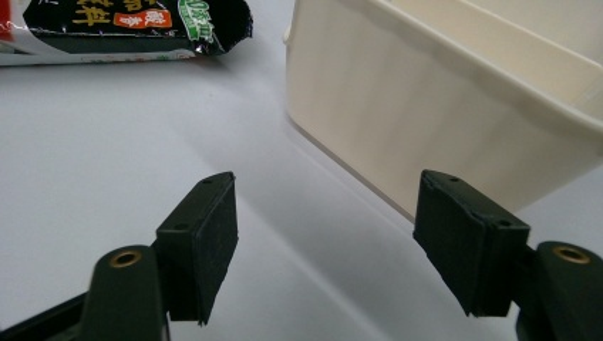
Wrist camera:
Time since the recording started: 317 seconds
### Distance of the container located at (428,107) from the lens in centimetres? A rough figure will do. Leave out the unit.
11

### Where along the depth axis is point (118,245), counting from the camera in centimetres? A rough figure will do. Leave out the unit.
13

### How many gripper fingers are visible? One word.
Two

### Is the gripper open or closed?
The gripper is open.

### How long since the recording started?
The recording started 317 seconds ago.

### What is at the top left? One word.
Packet

